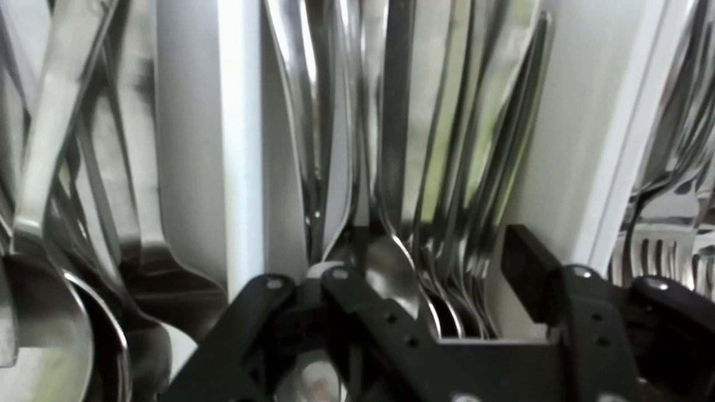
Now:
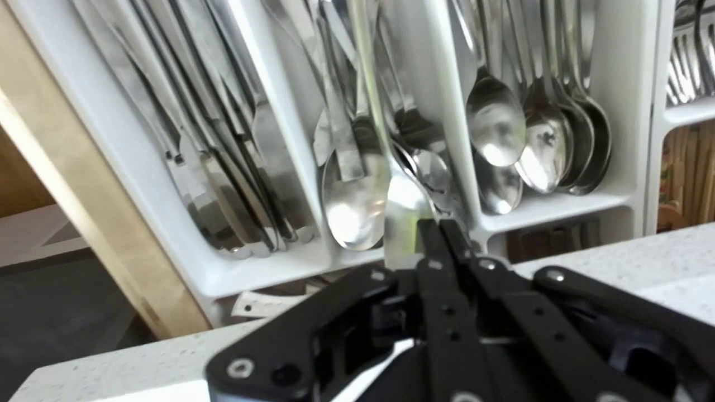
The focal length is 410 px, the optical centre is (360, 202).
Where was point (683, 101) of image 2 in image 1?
hidden
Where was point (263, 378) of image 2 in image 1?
on the gripper
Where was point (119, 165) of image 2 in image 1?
out of view
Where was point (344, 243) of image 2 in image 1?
out of view
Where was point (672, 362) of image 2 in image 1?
on the gripper
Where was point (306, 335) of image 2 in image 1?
on the gripper
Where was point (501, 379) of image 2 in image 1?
on the gripper
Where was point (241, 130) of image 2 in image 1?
out of view
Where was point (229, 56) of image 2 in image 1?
out of view
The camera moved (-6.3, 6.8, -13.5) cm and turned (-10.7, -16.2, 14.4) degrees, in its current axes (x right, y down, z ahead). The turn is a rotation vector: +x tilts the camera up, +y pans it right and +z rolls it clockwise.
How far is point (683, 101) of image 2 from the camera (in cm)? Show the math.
In image 1: hidden, so can't triangulate
Estimated depth ≈ 28.7 cm
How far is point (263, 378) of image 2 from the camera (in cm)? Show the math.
In image 1: it moves with the camera, so can't triangulate
Estimated depth ≈ 8.3 cm
